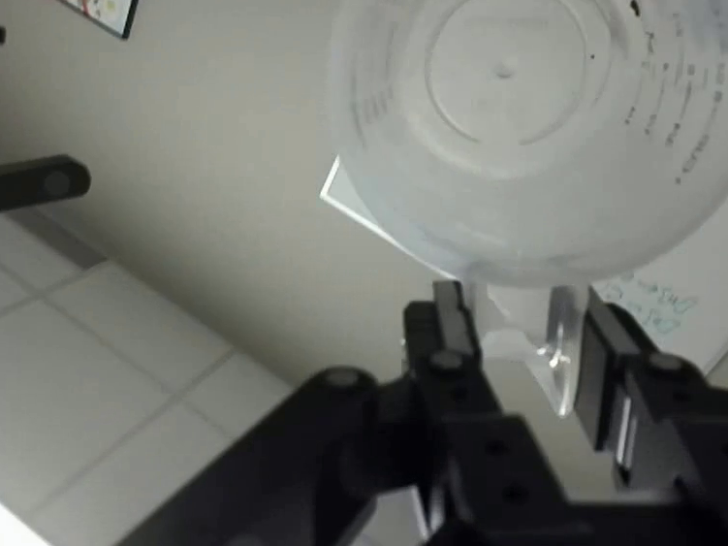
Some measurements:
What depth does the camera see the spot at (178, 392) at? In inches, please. 81.7in
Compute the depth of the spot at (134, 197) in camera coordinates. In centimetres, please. 231.4cm
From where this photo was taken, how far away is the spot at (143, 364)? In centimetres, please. 210.3cm
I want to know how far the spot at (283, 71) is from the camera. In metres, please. 1.980m
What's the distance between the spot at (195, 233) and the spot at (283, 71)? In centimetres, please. 61.1cm
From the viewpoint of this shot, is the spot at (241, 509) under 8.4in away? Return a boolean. True
